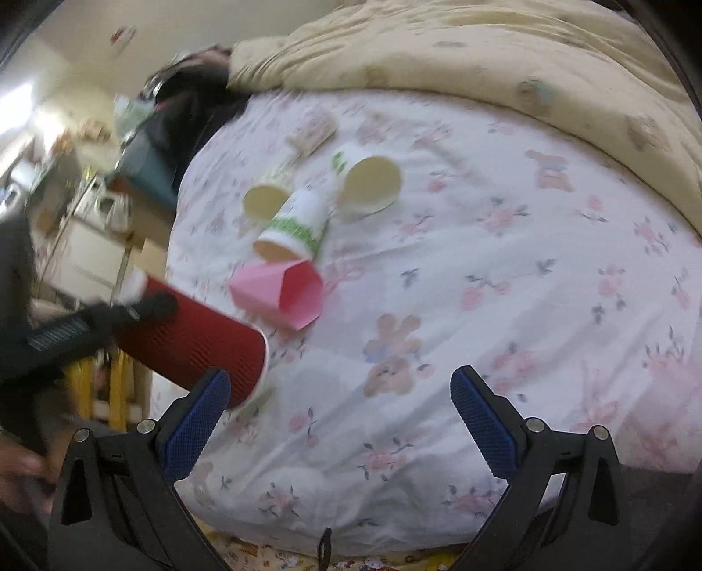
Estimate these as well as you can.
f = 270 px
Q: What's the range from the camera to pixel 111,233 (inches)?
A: 30.0 in
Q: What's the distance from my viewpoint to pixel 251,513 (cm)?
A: 19.9 cm
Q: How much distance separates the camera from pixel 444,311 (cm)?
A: 22.2 cm
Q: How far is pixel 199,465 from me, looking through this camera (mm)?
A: 249 mm
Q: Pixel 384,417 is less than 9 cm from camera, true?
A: no
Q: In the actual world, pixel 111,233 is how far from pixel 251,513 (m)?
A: 1.089 m
